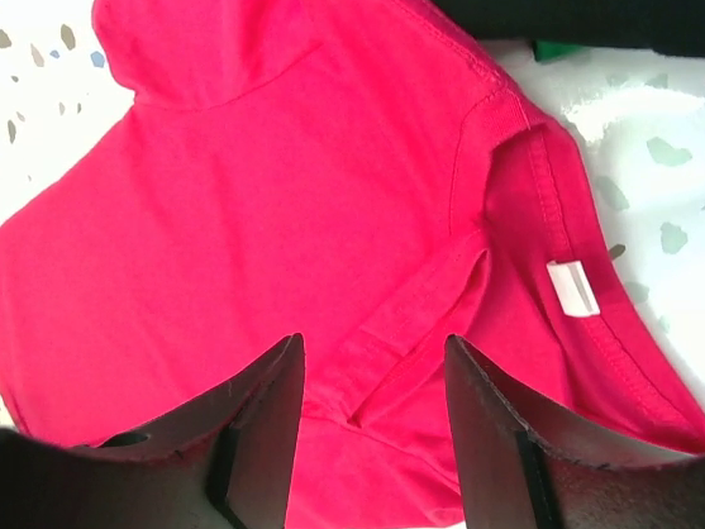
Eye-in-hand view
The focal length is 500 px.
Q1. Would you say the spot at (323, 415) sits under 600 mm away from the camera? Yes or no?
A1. Yes.

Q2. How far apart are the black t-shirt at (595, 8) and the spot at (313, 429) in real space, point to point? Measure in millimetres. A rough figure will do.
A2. 287 mm.

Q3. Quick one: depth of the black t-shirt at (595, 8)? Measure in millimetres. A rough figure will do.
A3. 193 mm.

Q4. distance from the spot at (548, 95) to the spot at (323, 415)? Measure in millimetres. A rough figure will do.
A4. 236 mm.

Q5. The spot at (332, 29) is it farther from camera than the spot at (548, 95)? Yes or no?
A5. Yes.

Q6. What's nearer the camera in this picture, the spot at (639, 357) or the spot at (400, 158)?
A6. The spot at (639, 357).

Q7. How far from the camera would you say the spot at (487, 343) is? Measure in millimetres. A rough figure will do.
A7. 263 mm.

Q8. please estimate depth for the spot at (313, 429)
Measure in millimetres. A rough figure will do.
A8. 340 mm.

